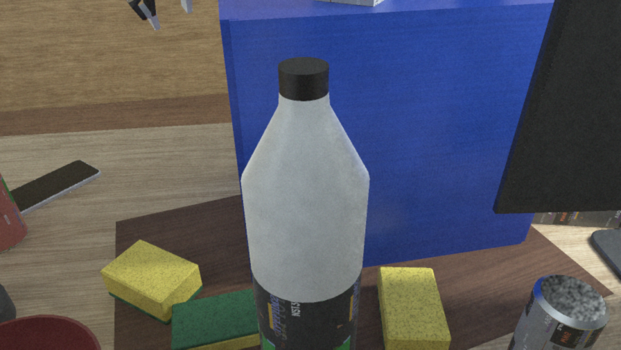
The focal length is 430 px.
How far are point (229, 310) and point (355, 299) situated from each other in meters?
0.178

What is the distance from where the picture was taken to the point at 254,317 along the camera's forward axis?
444mm

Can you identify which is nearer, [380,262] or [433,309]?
[433,309]

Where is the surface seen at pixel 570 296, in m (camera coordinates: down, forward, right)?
(0.094, 0.329, 0.201)

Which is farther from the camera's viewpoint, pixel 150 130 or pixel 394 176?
pixel 150 130

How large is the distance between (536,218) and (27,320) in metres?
0.620

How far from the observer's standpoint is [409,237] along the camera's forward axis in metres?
0.521

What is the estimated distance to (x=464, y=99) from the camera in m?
0.426

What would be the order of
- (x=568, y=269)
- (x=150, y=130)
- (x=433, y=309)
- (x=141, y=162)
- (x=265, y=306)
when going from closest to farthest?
1. (x=265, y=306)
2. (x=433, y=309)
3. (x=568, y=269)
4. (x=141, y=162)
5. (x=150, y=130)

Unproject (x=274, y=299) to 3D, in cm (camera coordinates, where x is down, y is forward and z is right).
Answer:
(9.0, 30.8, -2.6)

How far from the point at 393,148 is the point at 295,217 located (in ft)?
0.705

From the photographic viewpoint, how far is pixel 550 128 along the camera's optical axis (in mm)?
386

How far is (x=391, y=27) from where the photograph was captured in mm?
370

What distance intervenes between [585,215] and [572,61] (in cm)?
32.1

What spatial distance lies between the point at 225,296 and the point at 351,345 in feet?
0.542

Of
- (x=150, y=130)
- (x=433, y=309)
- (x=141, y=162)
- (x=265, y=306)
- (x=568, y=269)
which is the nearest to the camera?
(x=265, y=306)

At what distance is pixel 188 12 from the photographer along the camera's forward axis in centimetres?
68.7

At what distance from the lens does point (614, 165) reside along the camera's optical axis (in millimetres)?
411

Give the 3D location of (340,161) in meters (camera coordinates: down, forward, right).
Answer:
(-0.008, 0.261, 0.018)

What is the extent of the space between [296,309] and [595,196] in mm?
333

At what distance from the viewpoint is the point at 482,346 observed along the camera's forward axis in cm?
44.3

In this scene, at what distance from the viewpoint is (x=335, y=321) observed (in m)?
0.320

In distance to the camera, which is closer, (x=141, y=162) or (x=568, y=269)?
(x=568, y=269)
